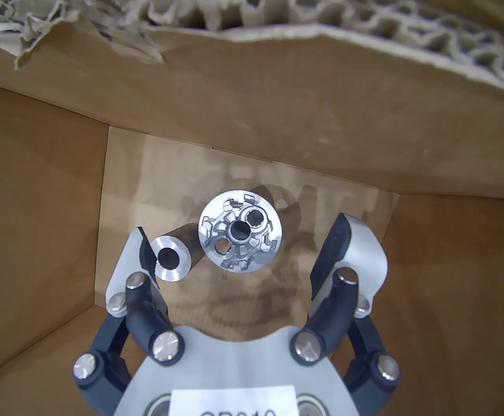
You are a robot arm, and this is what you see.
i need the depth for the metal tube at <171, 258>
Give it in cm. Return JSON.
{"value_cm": 14.9}

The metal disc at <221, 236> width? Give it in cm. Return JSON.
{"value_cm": 5.5}

